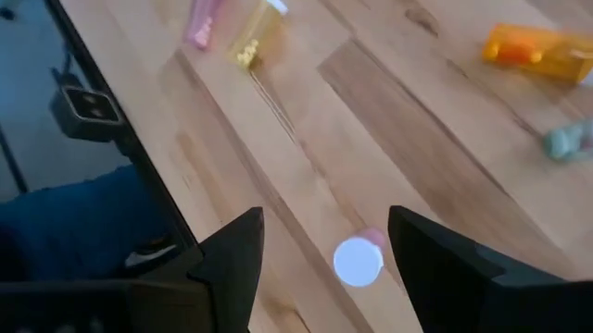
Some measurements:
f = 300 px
Operator: To measure how far the yellow bottle at [552, 54] is from the gripper, holding the tape's zero end at the gripper, which way would the tape run as seen from the camera, left or right?
Robot: Right.
Operator: Which side of the image centre has room free of the yellow bottle at [552, 54], left or right?
Robot: Left.
Operator: A scan reads the image's pixels row by row starting from the bottom. Which does it reach first, the yellow bottle at [552, 54] or the white cap at [357, 254]?
Robot: The white cap.
